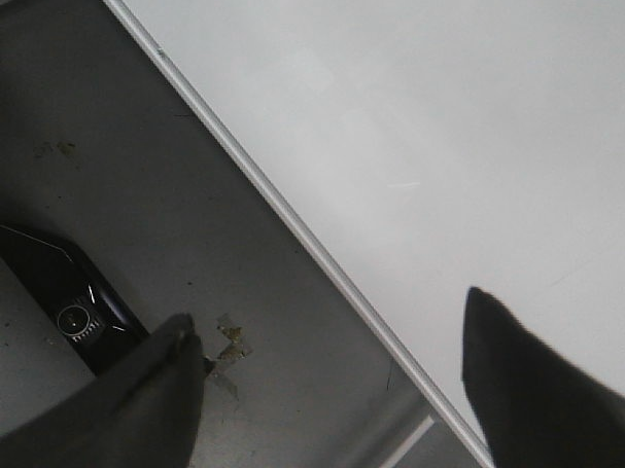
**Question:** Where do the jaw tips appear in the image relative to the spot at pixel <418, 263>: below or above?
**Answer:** Below

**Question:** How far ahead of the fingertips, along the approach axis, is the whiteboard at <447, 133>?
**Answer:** 0.248 m

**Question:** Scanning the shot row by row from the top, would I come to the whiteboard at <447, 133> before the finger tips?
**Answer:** Yes

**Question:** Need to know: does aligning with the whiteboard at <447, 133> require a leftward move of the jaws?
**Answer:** No

